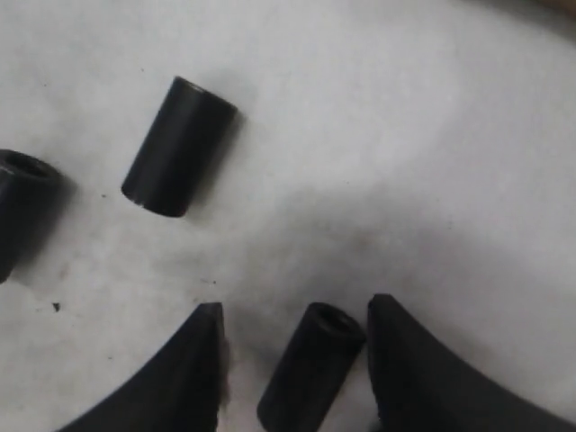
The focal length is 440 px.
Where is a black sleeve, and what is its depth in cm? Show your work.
Position in the image: (311, 365)
Edge pixels: (282, 359), (340, 390)
Size in pixels = √((340 − 282)² + (390 − 359)²) = 66 px
Physical size ≈ 1.7 cm
Distance from the camera = focal length × physical size / size in pixels = 440 × 1.7 / 66 = 11.3 cm
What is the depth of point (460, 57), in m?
0.11
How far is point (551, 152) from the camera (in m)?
0.11
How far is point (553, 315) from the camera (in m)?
0.12
